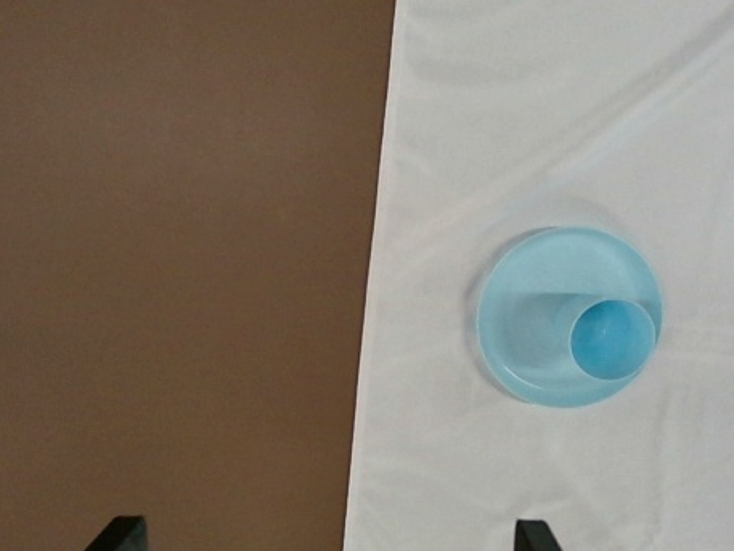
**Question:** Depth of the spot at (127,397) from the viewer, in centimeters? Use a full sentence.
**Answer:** The depth at the spot at (127,397) is 66.1 centimeters.

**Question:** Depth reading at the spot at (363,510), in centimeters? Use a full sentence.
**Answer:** The spot at (363,510) lies at roughly 67.0 centimeters from the camera.

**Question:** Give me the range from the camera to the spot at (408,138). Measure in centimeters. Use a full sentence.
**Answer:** From where the picture was taken, the spot at (408,138) is about 61.9 centimeters away.

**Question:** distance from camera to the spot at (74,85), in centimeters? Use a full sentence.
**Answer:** The picture puts the spot at (74,85) at a depth of 62.2 centimeters.

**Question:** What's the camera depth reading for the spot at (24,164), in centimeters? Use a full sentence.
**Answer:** Looking through the camera, the spot at (24,164) is about 63.3 centimeters away.

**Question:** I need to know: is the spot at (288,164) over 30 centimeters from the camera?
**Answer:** Yes.

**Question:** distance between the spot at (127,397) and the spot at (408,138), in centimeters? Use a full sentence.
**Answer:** The spot at (127,397) and the spot at (408,138) are 40.1 centimeters apart.

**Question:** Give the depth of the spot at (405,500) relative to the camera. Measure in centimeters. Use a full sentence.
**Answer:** The picture puts the spot at (405,500) at a depth of 66.7 centimeters.

